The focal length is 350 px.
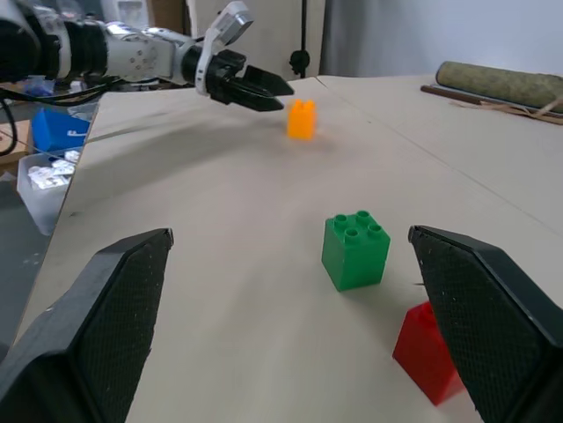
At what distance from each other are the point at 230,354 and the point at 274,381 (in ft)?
0.092

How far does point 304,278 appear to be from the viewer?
0.238 meters

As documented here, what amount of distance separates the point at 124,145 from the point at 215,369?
330mm

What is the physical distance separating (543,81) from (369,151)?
40.4cm

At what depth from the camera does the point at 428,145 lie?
435 millimetres

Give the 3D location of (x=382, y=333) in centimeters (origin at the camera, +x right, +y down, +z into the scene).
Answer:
(6.2, 7.2, 20.1)

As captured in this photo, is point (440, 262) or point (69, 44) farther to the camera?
point (69, 44)

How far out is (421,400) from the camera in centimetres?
16.8

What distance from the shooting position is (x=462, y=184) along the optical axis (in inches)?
13.74

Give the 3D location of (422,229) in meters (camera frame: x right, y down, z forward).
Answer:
(0.041, 0.005, 0.098)

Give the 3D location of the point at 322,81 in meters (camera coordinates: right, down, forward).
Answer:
(0.095, -0.265, 0.715)

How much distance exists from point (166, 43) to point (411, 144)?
0.327 m

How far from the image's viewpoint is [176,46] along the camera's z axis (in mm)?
432

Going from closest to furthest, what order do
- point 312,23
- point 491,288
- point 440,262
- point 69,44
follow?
point 491,288 < point 440,262 < point 69,44 < point 312,23

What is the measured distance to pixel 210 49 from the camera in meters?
0.421

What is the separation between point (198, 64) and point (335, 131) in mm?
196

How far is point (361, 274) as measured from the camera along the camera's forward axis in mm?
225

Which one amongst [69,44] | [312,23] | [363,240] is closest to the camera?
[363,240]

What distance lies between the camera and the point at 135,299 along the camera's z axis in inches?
2.99

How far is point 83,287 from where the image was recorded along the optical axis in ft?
0.216

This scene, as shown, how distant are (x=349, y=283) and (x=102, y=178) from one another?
27.2 centimetres

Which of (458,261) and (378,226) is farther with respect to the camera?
(378,226)

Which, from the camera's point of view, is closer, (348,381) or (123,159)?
(348,381)
